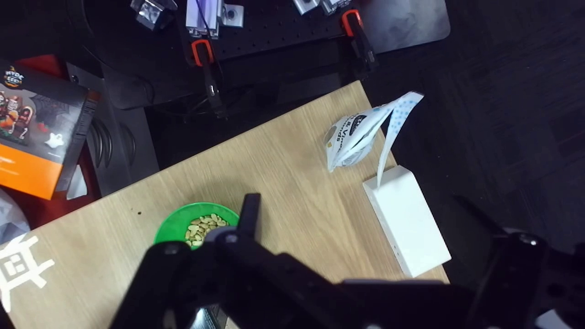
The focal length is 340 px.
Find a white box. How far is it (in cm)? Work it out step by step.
Pixel: (399, 202)
Edge pixels: (383, 231), (429, 210)
Apparent size = √((429 - 383)² + (231 - 210)²) = 51 px
True size ≈ 8.6 cm
Depth = focal length × true size / apparent size = 340 × 8.6 / 51 = 57.3 cm
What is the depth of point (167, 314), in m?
0.082
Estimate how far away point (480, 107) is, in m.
1.424
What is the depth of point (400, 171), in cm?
59.1
